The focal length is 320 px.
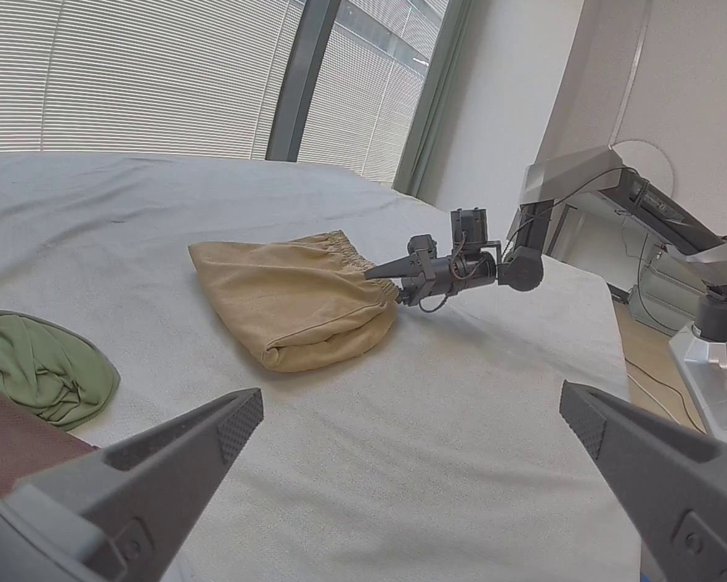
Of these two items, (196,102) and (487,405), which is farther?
(196,102)

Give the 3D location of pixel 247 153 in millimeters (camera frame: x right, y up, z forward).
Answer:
(-572, 640, 1414)

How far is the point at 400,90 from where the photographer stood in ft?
5.977

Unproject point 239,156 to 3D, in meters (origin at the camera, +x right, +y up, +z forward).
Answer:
(-0.604, 0.611, 1.390)

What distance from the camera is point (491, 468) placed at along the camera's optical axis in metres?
0.289

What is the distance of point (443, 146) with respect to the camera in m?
2.041

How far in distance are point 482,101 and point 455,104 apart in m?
0.191

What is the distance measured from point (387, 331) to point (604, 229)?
2.666m

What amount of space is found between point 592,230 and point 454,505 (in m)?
2.773

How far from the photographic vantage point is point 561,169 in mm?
362

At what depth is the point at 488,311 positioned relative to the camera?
1.925ft

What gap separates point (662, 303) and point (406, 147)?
2.231 m

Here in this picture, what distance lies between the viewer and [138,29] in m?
0.750

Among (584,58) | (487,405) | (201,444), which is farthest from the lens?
(584,58)

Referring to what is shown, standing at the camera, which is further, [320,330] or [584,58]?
[584,58]

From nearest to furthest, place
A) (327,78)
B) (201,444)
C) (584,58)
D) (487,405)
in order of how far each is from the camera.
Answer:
(201,444), (487,405), (327,78), (584,58)

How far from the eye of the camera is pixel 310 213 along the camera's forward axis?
83.9 centimetres

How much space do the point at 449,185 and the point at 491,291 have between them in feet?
5.442

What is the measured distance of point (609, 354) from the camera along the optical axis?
0.536m

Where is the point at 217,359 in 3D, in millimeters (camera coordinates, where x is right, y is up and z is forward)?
(-154, -75, 331)

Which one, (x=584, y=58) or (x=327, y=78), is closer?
(x=327, y=78)

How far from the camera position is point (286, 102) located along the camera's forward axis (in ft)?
4.468

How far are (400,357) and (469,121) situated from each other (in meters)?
2.030
